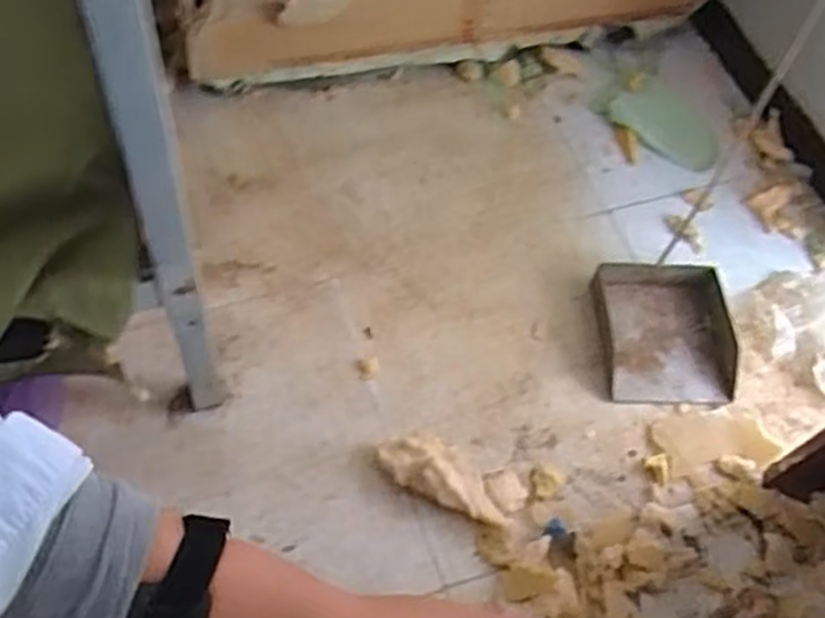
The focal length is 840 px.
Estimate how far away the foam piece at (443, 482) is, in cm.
132.5
